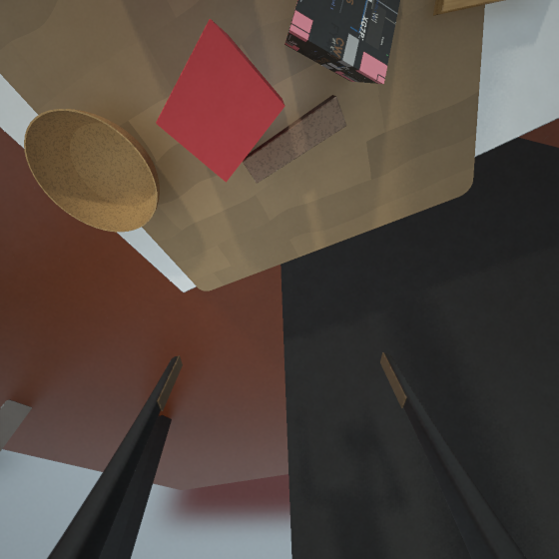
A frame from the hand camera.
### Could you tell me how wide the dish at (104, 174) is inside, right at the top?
104mm.

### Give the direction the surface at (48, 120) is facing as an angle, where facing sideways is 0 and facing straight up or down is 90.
13°.

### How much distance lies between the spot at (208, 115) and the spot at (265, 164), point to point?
75mm.

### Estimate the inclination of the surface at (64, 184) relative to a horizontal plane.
68°.

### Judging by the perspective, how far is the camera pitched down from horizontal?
50°.

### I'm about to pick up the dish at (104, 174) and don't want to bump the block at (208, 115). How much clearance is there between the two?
41mm.

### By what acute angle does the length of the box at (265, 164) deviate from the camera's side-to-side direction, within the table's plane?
31°.

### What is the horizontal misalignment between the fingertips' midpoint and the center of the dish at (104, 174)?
171mm.

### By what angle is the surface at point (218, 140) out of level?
0°.

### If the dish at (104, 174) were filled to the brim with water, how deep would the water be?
35mm.

